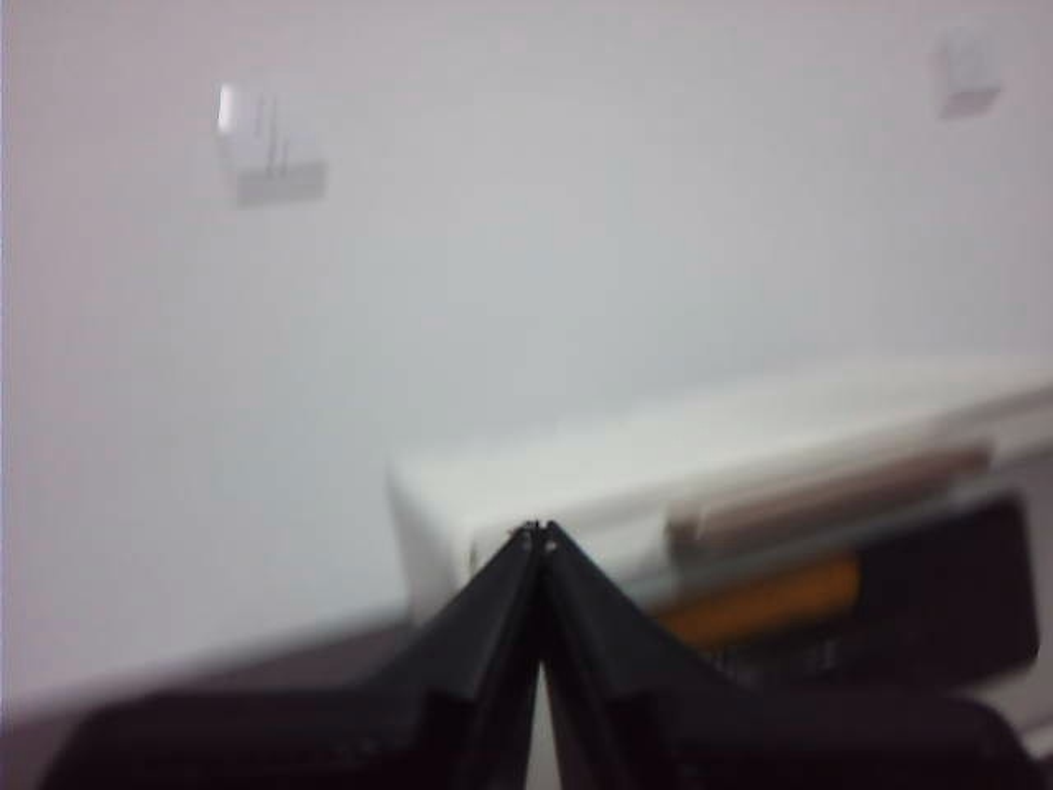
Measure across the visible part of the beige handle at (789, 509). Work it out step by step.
Physical span ~ 13.3 cm
Opposite edges: (668, 539), (990, 460)
Span in pixels = sqrt((990 - 668)**2 + (539 - 460)**2) = 332 px
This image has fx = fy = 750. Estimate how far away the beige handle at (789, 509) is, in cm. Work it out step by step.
Depth = focal length * physical span / span in pixels = 750 * 13.3 / 332 = 30.0 cm
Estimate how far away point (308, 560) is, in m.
0.707
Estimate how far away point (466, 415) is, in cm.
72.3
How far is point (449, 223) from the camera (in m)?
0.698
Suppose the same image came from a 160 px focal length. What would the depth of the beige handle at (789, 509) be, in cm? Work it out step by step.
Depth = focal length * physical span / span in pixels = 160 * 13.3 / 332 = 6.4 cm
